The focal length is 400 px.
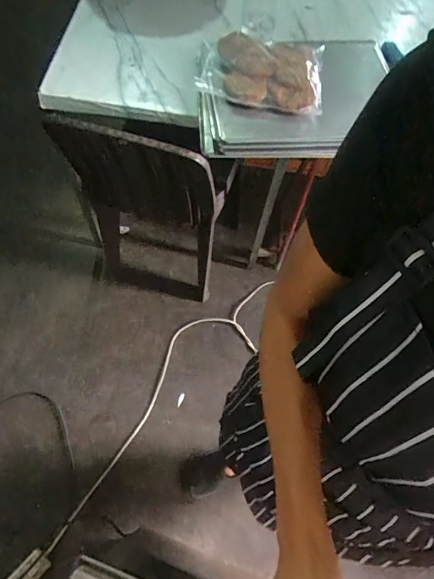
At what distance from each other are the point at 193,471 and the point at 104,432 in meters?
0.30

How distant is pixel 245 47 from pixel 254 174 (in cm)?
49.1

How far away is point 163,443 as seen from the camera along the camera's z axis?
1.24m

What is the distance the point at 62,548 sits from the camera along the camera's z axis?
1.10 m

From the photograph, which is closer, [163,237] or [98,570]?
[98,570]

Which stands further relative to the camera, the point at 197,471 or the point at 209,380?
the point at 209,380

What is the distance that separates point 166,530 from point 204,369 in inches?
18.76

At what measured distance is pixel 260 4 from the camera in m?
0.95

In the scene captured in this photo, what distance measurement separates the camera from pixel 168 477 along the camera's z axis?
1.19 meters

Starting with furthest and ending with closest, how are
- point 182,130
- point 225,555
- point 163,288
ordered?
point 163,288
point 225,555
point 182,130

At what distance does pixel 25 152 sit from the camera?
1295mm

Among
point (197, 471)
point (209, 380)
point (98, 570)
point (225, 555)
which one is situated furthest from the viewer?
point (209, 380)

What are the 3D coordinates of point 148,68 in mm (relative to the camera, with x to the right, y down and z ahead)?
(-175, -563, 1023)

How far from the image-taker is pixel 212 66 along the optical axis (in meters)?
0.94

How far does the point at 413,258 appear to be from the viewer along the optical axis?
0.22m

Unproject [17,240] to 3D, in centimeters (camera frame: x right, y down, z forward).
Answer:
(-77.1, -19.1, 155.1)

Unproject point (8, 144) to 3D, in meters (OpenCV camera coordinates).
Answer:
(-0.645, -0.449, 1.239)

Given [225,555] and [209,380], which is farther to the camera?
[209,380]

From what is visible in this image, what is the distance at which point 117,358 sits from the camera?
1.36 metres

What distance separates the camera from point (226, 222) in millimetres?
1501

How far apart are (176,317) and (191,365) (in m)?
0.18

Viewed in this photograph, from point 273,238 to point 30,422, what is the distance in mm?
1017

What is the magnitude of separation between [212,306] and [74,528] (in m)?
0.80
